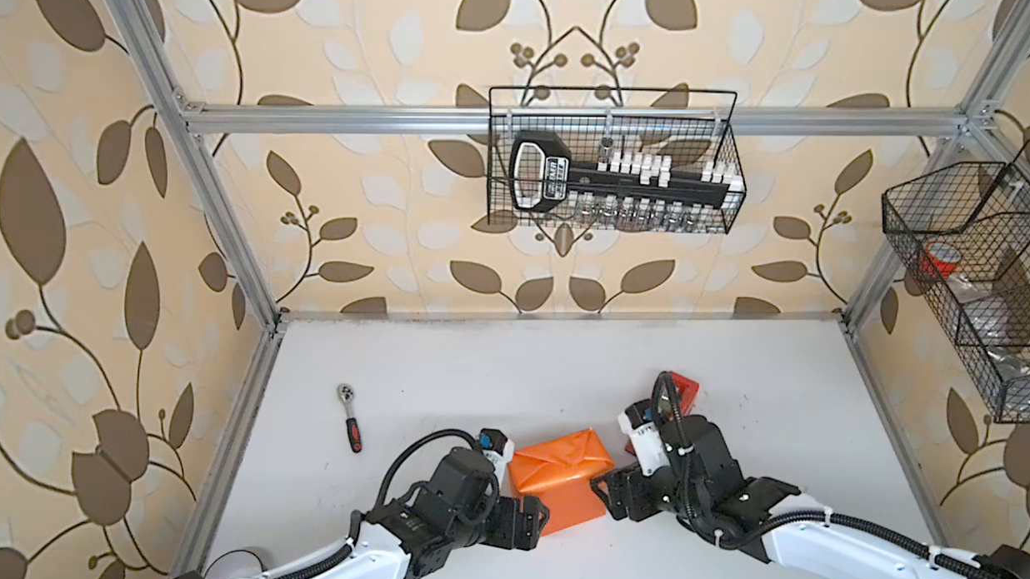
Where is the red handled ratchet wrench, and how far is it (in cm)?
(346, 393), 108.8 cm
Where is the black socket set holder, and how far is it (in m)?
(542, 172), 0.852 m
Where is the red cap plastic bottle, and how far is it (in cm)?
(991, 312), 80.3 cm
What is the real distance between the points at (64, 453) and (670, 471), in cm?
71.7
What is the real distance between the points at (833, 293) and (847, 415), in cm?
27.6
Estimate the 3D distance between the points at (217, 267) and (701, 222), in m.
0.838
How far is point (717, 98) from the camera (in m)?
0.921
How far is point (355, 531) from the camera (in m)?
0.581
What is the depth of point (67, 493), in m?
0.739
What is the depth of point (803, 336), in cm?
119.4
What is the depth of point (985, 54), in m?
0.866
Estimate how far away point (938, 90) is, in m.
0.912
